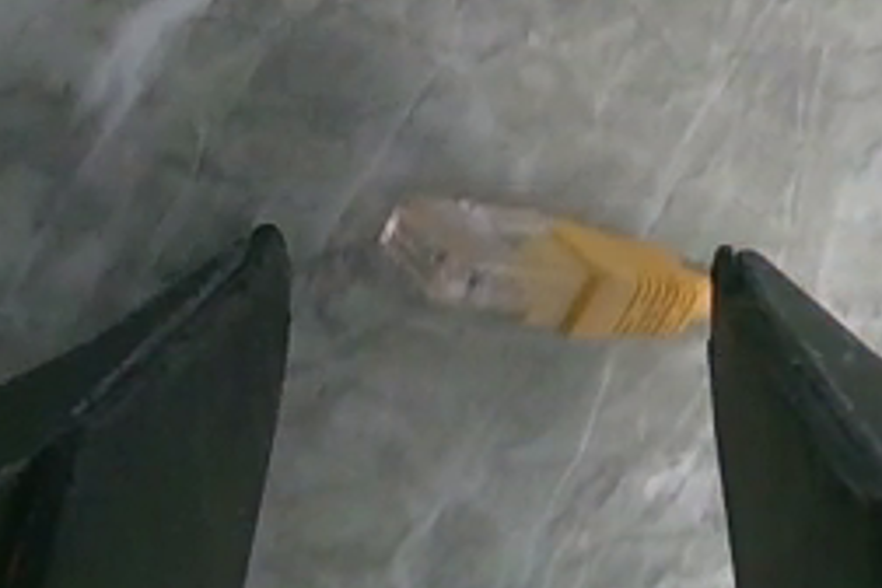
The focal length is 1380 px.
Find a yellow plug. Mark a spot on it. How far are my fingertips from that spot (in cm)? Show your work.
Where the fingertips would meet: at (493, 274), depth ≈ 14.9 cm
Yellow plug: at (509, 260), depth ≈ 15.3 cm
Forward = object depth - fingertip depth = 15.3 - 14.9 = 0.4 cm
Right of the fingertips ≈ 0.2 cm
Down from the fingertips ≈ -0.1 cm
Straight-line distance = √(forward² + right² + down²) = √(0.4² + 0.2² + (-0.1)²) = 0.5 cm
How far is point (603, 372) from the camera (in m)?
0.183
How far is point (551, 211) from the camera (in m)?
0.173
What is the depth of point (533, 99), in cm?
16.9
